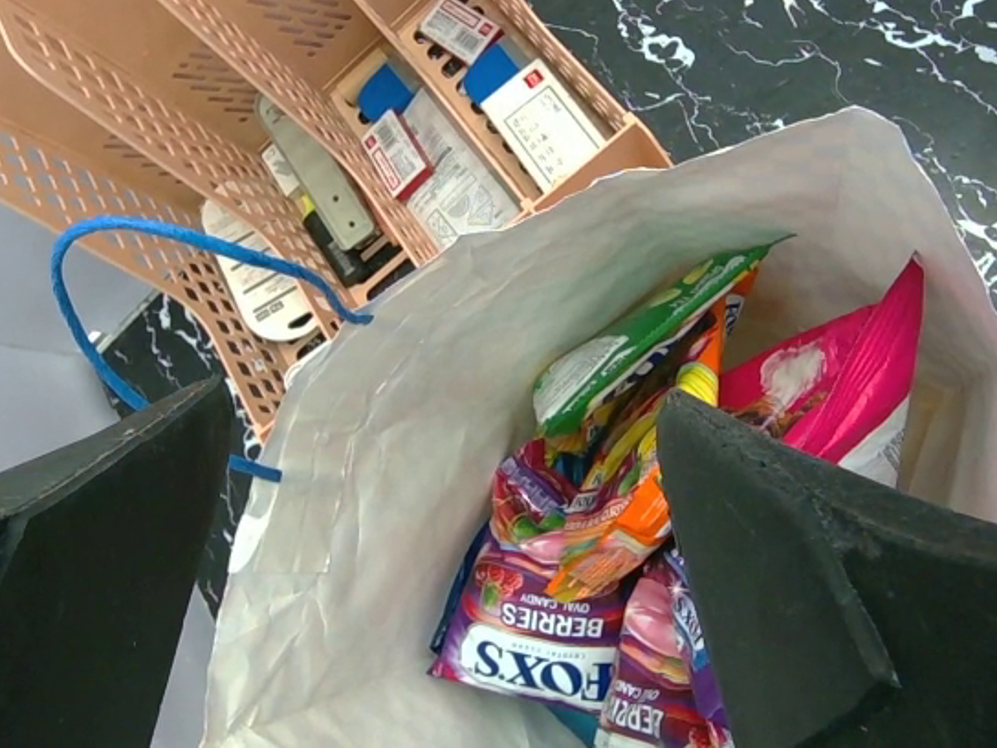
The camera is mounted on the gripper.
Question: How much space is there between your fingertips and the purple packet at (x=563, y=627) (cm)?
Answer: Approximately 26.7 cm.

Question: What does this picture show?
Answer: A white paper bag with a blue cord handle holds colourful candy packets, next to a peach plastic organiser on a black marbled surface, with dark gripper fingers in the foreground.

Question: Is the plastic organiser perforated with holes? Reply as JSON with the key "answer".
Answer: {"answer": "yes"}

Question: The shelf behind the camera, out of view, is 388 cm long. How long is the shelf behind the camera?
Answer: 388 cm

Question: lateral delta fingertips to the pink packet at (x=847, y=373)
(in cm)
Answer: 12.9 cm to the right.

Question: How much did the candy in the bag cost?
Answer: Can't tell from the photo.

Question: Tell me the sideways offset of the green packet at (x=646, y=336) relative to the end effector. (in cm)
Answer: 8.9 cm to the right.

